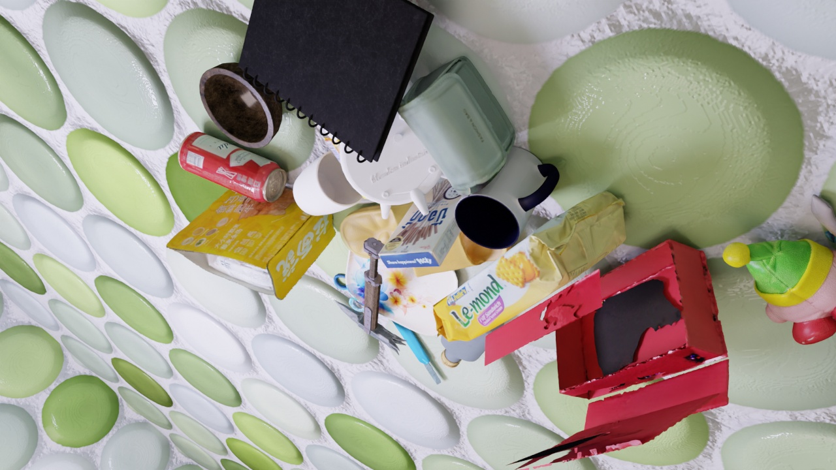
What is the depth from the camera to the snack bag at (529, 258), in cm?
71.3
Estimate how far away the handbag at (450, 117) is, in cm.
65.3
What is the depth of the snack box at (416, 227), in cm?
73.5
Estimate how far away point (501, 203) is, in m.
0.65
